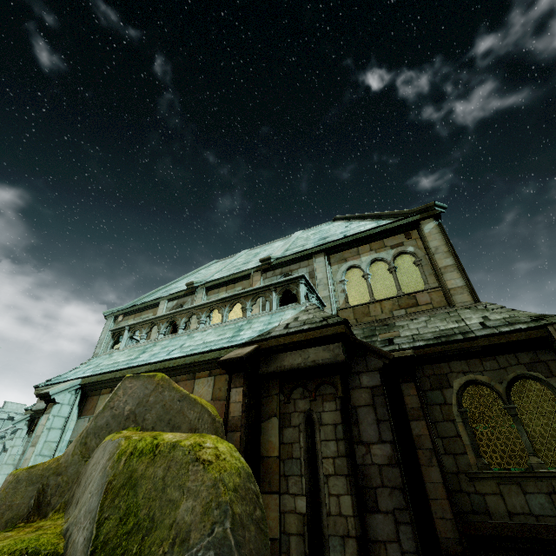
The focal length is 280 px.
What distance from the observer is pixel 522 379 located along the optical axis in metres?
6.36

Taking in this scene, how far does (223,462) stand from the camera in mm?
3113

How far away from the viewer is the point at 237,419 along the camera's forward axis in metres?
5.82

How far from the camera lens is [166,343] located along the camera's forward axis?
9758 millimetres

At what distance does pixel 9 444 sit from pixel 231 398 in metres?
39.3

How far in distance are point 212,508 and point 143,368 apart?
22.0ft

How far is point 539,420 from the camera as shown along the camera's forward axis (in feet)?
23.9

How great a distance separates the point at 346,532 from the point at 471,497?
3.00 meters

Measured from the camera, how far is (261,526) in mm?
2752

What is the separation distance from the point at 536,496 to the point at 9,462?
18.8m

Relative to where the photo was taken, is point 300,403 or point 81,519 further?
point 300,403

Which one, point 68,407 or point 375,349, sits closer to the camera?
point 375,349

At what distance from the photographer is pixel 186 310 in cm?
1078

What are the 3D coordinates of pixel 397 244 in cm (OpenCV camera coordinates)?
(467, -131, 1088)

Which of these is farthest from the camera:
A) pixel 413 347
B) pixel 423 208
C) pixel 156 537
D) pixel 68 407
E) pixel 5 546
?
pixel 423 208

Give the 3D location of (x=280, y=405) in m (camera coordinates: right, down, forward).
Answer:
(0.05, 2.88, 6.30)

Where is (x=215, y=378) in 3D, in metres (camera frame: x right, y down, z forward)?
(-1.65, 2.67, 7.39)

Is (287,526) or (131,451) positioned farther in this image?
(287,526)

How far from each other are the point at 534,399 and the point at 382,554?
607 cm

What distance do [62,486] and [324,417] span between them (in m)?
4.45

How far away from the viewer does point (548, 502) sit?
17.1 feet

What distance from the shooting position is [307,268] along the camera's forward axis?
12.1 metres

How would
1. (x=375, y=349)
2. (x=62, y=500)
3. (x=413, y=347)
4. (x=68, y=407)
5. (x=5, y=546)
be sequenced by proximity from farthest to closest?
(x=68, y=407)
(x=413, y=347)
(x=375, y=349)
(x=62, y=500)
(x=5, y=546)
